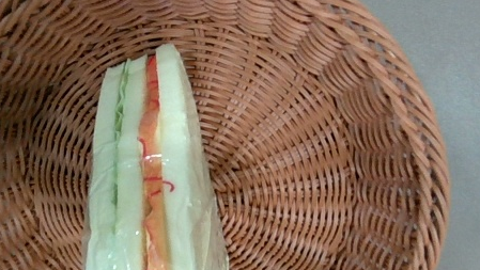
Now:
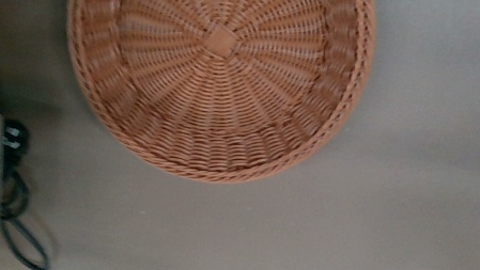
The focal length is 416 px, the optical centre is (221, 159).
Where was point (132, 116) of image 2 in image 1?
[8, 265]
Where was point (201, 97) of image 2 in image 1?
hidden
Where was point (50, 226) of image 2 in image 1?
out of view
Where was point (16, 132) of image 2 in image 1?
out of view
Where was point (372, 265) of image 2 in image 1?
out of view
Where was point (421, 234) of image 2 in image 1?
out of view
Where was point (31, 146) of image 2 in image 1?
out of view
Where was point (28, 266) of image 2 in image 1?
out of view
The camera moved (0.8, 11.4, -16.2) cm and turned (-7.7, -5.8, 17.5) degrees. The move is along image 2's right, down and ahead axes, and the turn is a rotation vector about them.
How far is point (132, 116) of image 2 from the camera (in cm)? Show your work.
Same point in image 1: (8, 265)
Lens distortion: small
Without the rotation = (8, 265) rotated by (7.7, 5.8, -17.5) degrees = (94, 253)
Parallax in y = 253 - 116 = 137 px
Pixels from centre = 253 - 159 = 94 px
Depth = (focal length * move down - pixels from centre * move ahead) / parallax = (416 * 11.4 - 94 * (-16.2)) / 137 = (4742.4 - (-1522.8)) / 137 = 6265.2 / 137 = 45.7 cm
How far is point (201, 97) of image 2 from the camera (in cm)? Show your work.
Same point in image 1: hidden, so can't triangulate
Depth by eye ~ 46.3 cm
